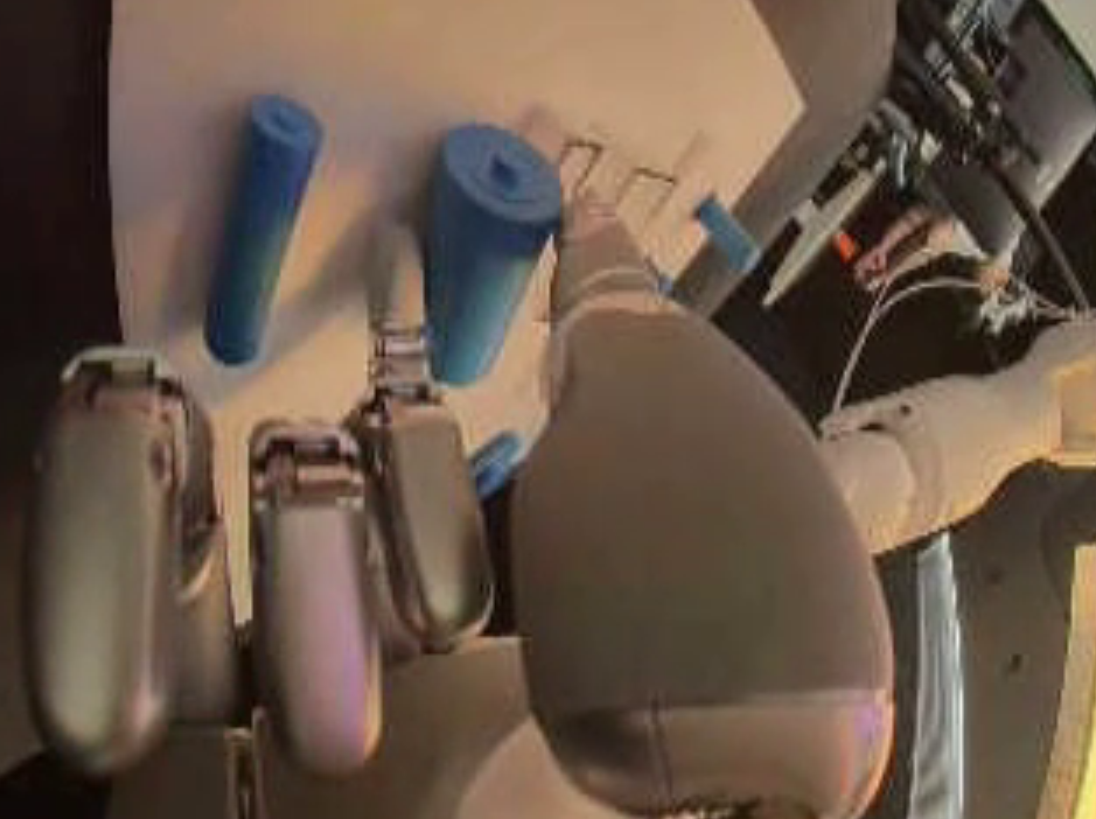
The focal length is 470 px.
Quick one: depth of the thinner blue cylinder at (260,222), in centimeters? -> Approximately 8.0cm.
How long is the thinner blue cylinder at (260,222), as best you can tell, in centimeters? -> It's about 5.0cm long.
